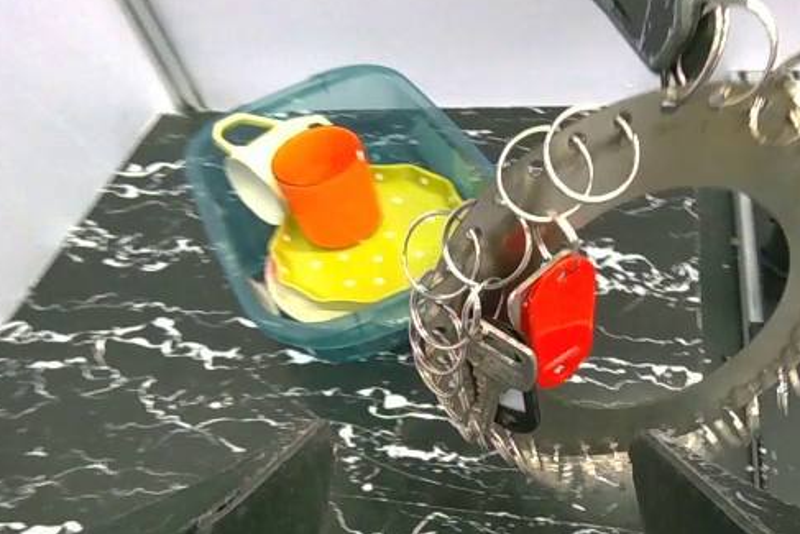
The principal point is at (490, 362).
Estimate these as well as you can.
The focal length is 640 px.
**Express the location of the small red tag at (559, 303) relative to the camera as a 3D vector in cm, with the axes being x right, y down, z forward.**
1.7, -1.5, 16.1

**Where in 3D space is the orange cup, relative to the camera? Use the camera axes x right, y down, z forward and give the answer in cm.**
-16.4, -18.8, 61.8

